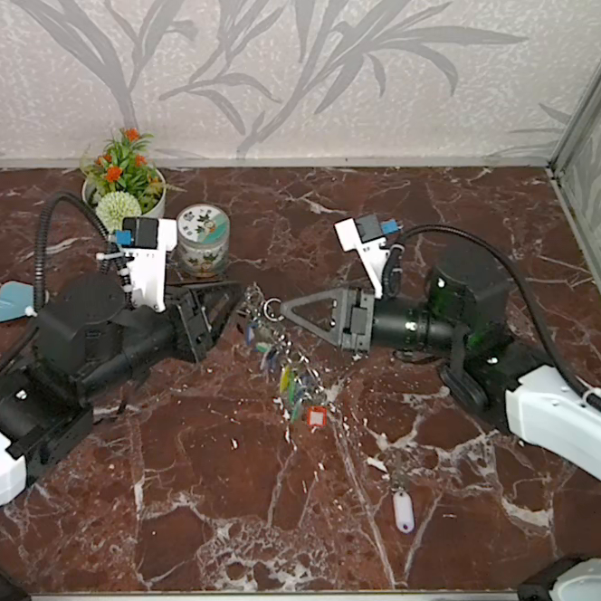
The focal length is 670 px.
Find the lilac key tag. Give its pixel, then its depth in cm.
(404, 510), 84.9 cm
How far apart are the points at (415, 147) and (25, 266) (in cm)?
74.8
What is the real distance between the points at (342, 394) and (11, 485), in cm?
54.5
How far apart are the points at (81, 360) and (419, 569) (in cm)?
52.9
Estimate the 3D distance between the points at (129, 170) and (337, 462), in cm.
51.8
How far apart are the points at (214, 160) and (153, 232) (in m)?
0.650
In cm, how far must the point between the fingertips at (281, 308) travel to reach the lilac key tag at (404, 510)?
33.4
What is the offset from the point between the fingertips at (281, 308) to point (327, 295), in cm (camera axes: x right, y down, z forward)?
4.6, -1.7, -2.5
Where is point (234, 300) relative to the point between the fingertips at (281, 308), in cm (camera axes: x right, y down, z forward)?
-5.4, -1.4, -4.4
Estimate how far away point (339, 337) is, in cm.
70.5
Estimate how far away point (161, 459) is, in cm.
89.3
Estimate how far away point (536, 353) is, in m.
0.632
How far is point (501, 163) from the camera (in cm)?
128.0
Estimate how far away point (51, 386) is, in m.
0.592
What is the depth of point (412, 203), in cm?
119.3
